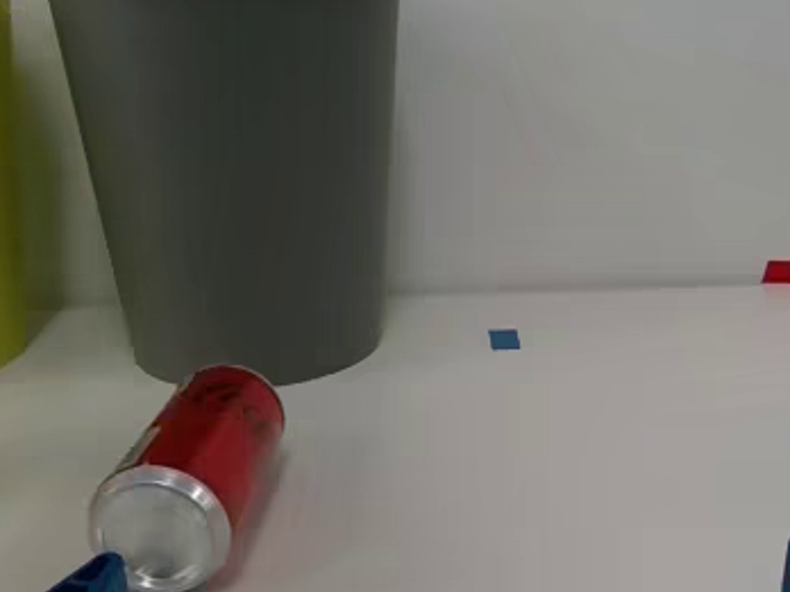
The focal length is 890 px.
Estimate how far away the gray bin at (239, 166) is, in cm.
49.9
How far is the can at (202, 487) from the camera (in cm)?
33.8
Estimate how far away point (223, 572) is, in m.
0.344
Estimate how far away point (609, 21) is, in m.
0.632
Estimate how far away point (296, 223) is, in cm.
48.8
